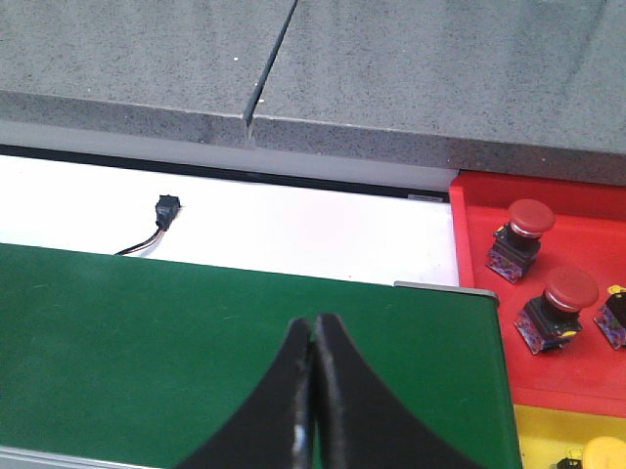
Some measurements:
In this image, is the yellow button seen at <602, 454> over 5in away from the camera?
=> yes
Which object, the red tray seen at <469, 235> or the spot at pixel <232, 275>, has more distance to the camera?
=> red tray seen at <469, 235>
Estimate the distance between the camera and the yellow tray seen at <538, 430>. In inches, please. Digits only.
=> 13.7
I need to know: is the spot at pixel <496, 156> over 40in from the camera?
=> no
Compute the depth of the spot at pixel <65, 277> in camera coordinates. In inches, please. Digits only.
=> 14.1
Now find how far the spot at pixel <413, 222> is from the yellow button seen at <602, 454>. In inches, please. Digits only.
=> 10.7
